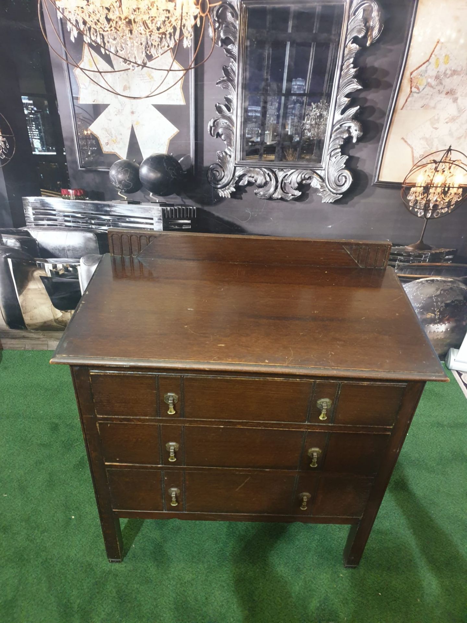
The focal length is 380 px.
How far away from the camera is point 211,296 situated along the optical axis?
1.56 m

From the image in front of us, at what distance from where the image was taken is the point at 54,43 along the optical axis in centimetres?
206

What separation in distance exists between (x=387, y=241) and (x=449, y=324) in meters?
1.44

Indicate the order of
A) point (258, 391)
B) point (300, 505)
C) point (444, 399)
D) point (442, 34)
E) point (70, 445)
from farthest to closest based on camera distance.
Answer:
1. point (444, 399)
2. point (70, 445)
3. point (442, 34)
4. point (300, 505)
5. point (258, 391)

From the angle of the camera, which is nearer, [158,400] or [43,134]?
[158,400]

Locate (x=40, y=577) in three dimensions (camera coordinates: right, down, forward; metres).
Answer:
(-0.84, 1.16, 1.69)

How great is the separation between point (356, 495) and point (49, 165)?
2.45 m

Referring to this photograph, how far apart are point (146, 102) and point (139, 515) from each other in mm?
2091

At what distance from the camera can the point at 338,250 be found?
1.87m

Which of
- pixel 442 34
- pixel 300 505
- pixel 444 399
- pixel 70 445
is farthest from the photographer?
pixel 444 399

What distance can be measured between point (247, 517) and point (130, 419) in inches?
28.0

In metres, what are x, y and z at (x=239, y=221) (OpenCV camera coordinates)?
(0.04, -0.56, 2.39)

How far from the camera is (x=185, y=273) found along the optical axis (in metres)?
1.74

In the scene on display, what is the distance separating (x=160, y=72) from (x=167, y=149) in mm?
383

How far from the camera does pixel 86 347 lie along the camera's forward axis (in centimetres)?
122

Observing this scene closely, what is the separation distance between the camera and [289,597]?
5.46ft

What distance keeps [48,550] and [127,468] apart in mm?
723

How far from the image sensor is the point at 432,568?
1.79 metres

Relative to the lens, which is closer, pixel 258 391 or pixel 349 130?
pixel 258 391

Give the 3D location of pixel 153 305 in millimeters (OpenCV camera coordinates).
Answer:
(-305, -24, 1463)

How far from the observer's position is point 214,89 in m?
2.08

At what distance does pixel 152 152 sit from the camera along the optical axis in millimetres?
2248

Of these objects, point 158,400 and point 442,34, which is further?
point 442,34
